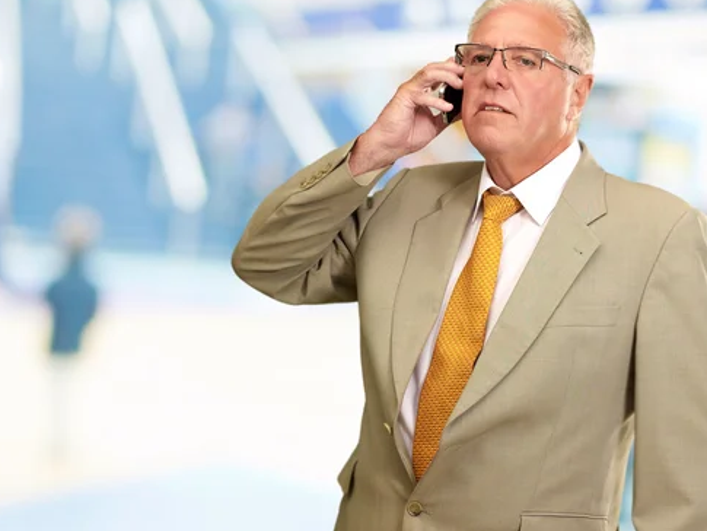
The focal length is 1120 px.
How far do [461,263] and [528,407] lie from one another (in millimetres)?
284

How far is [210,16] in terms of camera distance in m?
5.52

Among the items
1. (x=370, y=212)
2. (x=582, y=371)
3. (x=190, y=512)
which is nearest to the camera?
(x=582, y=371)

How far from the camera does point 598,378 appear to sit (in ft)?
5.28

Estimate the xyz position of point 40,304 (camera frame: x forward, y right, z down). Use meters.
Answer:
(5.11, -1.43, 0.18)

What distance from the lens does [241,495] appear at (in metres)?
4.99

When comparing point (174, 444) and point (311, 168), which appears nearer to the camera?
point (311, 168)

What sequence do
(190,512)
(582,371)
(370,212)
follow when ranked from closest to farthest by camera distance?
(582,371) < (370,212) < (190,512)

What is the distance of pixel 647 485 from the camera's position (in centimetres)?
161

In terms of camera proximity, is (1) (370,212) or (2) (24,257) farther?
(2) (24,257)

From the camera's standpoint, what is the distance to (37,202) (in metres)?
5.10

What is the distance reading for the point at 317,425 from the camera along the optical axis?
546 cm

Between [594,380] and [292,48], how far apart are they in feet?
13.8

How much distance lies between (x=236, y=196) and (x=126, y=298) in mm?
757

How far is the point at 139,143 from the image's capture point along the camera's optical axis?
536 cm

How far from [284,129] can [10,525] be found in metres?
2.29

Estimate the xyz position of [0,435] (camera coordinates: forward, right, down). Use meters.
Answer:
(4.87, -1.54, 0.74)

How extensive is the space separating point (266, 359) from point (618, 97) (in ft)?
6.78

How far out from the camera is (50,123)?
510 centimetres

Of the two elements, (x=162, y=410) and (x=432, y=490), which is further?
(x=162, y=410)

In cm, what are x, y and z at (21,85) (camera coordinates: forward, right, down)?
(501, -149, -80)

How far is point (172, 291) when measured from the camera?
215 inches

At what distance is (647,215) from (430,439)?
1.51 ft
